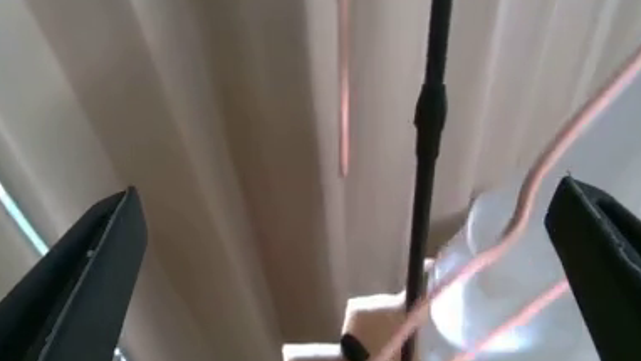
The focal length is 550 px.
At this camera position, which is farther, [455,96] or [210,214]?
[455,96]

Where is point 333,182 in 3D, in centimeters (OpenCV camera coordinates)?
(1.9, 0.4, 88.2)

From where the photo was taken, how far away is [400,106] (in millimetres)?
872

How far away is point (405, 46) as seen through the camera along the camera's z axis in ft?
2.614

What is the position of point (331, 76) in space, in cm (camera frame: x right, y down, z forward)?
(1.3, -13.8, 74.3)

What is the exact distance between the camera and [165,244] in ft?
2.489

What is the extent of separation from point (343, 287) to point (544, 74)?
1.833 feet

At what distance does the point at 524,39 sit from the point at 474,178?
1.008 ft

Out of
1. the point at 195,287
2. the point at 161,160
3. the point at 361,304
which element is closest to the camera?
the point at 161,160

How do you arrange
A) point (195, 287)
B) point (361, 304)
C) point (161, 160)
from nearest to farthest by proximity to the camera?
point (161, 160), point (195, 287), point (361, 304)

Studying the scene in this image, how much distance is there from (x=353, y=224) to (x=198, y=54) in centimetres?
49.8

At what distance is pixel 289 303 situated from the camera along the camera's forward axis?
3.423 ft

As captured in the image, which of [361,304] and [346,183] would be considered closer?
[346,183]

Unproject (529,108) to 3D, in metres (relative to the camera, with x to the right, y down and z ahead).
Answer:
(0.402, -0.138, 1.077)

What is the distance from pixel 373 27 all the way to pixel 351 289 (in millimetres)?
621

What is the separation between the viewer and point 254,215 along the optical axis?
838 millimetres

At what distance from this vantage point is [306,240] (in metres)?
0.940

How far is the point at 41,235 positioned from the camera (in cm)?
58.8

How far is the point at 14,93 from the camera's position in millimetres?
501

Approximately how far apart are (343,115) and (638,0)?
60.4 centimetres

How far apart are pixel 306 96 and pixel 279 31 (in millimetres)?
105

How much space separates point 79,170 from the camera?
1.948 feet

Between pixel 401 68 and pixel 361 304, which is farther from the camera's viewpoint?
pixel 361 304
